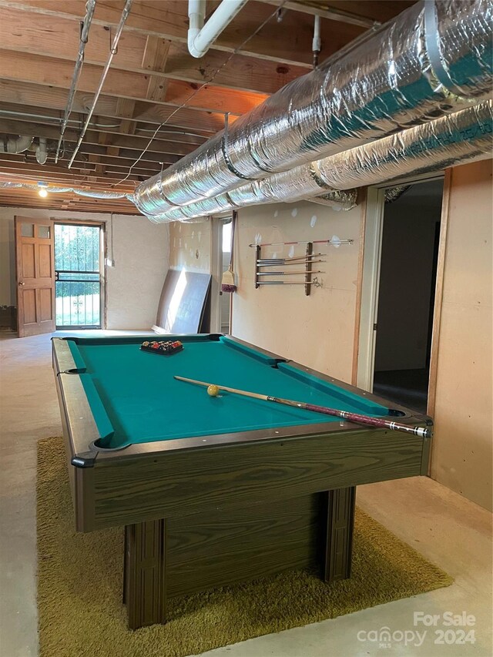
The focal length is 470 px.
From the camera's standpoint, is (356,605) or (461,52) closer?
(461,52)

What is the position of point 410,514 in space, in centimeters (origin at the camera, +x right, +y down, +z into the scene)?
(93, 106, 268)

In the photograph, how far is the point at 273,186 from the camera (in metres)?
3.61

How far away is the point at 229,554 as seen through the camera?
77.5 inches

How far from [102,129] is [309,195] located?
1.65 m

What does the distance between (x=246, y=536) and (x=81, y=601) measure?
0.71 metres

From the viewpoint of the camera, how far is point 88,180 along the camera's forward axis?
564 cm

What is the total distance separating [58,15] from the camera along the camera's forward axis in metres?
1.87

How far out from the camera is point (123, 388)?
7.44 feet

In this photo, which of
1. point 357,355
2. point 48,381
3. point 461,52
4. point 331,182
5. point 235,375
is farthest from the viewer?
point 48,381

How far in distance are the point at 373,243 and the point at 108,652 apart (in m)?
3.14

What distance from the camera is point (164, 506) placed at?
147cm

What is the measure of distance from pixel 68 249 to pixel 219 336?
22.9 feet

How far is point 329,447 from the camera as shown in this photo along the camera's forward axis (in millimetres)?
1653

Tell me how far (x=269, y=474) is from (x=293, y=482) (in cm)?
10

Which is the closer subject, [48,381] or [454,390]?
[454,390]

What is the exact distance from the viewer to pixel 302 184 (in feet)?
10.9

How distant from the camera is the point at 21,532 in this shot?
2.39m

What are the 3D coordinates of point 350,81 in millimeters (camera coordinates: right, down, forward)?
(385, -913, 1732)

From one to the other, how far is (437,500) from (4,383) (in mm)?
4405

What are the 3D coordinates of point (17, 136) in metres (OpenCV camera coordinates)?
(-1.89, -1.58, 3.86)

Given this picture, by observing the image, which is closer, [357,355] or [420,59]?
[420,59]

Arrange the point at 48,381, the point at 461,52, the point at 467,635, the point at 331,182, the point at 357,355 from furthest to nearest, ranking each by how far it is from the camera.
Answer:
the point at 48,381
the point at 357,355
the point at 331,182
the point at 467,635
the point at 461,52
